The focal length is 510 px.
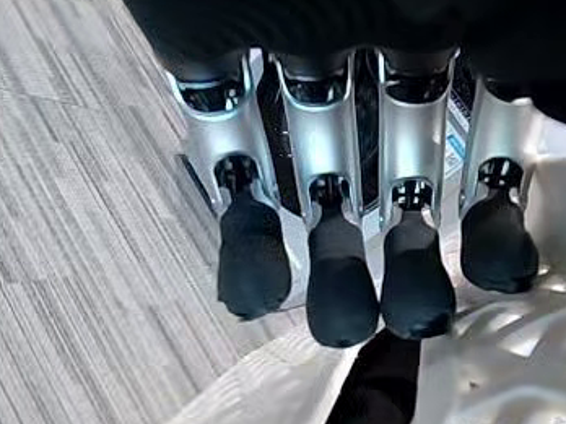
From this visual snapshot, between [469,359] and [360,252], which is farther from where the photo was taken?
[360,252]

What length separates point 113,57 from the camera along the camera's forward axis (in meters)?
1.444

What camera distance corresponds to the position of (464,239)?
10.2cm

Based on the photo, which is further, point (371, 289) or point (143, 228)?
point (143, 228)

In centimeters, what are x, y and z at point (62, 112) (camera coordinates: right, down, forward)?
(-44.3, -19.8, 119.0)

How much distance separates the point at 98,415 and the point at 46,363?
111 mm

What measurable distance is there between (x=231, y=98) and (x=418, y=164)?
0.042 meters

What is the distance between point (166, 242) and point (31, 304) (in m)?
0.320

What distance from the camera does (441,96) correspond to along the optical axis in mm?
104

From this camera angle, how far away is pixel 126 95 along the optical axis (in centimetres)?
138.2

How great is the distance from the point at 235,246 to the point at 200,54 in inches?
1.64

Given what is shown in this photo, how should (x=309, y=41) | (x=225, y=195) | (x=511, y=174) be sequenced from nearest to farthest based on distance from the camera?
(x=309, y=41), (x=511, y=174), (x=225, y=195)

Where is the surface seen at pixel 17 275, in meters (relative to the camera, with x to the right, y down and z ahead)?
(-0.413, 0.106, 0.897)

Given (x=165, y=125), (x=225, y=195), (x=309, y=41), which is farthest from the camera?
(x=165, y=125)

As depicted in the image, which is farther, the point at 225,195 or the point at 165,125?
the point at 165,125

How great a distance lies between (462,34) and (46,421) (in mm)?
864

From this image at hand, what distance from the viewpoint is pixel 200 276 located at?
1160 mm

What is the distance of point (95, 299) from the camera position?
3.143 feet

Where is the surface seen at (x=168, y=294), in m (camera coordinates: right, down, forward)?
(-0.224, 0.169, 1.066)

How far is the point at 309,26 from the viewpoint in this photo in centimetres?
7.1

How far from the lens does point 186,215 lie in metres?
1.252

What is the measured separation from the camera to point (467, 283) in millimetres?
105

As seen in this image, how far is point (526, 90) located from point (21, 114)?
3.858ft
